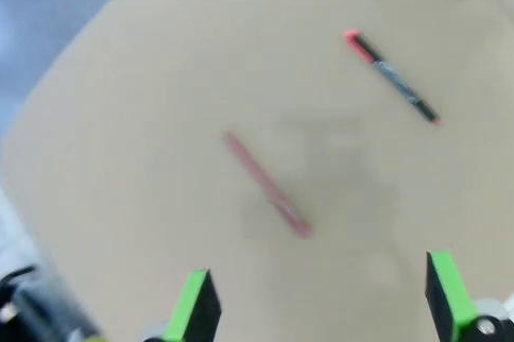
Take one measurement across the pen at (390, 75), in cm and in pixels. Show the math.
Real size ≈ 13.9 cm
Endpoints: (348, 31), (435, 123)
Apparent size = √((435 - 348)² + (123 - 31)²) = 127 px
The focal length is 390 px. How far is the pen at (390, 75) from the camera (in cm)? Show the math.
Distance = focal length · real size / apparent size = 390 · 13.9 / 127 = 42.7 cm
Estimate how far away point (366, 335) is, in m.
0.416
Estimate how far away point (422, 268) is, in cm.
41.2
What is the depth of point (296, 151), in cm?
41.7
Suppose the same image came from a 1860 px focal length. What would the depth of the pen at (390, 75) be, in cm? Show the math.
Distance = focal length · real size / apparent size = 1860 · 13.9 / 127 = 203.6 cm
